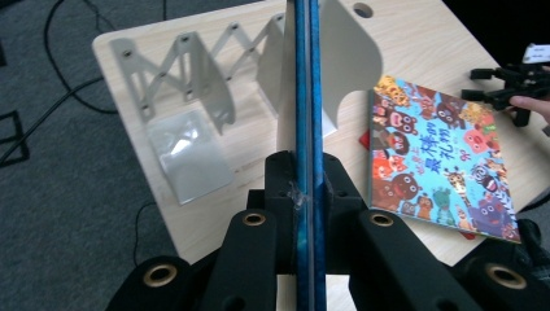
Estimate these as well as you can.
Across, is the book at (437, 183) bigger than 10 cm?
Yes.
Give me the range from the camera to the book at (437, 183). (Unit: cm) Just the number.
45.3
